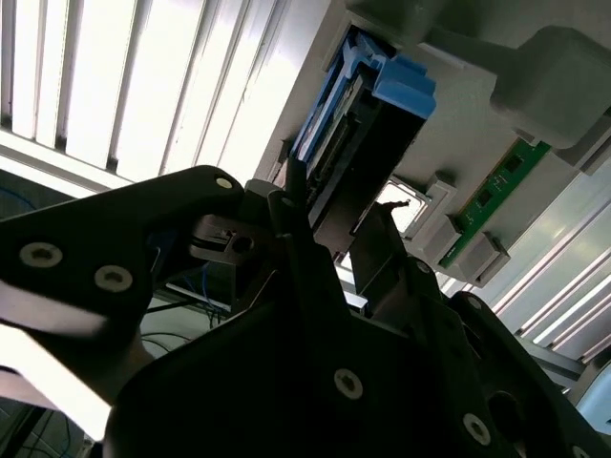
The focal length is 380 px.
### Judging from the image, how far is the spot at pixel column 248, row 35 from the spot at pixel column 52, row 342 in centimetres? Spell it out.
twenty-three centimetres

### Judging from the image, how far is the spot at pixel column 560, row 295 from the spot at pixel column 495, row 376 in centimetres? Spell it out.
thirty centimetres

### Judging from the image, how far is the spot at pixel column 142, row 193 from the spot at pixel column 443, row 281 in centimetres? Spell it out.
thirty centimetres

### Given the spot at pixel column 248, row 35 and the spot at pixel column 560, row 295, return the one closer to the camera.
the spot at pixel column 248, row 35

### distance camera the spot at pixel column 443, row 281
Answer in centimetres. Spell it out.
thirty-three centimetres

